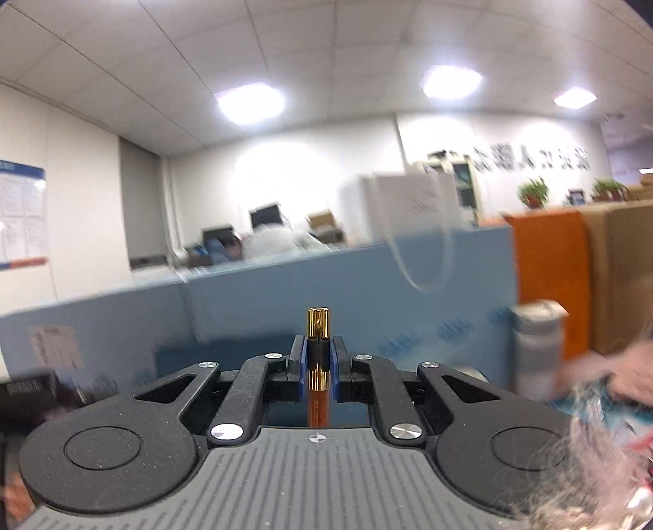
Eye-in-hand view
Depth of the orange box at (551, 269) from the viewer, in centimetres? Roughly 40.3 centimetres.
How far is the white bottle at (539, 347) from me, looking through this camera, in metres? Roughly 0.321 metres.
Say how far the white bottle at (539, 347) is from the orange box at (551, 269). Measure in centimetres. Roughly 16.5 centimetres.
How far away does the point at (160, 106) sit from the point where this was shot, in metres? Roughly 2.424 metres.
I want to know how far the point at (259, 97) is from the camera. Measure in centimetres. Roughly 274.8 centimetres.
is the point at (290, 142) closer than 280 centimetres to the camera No.
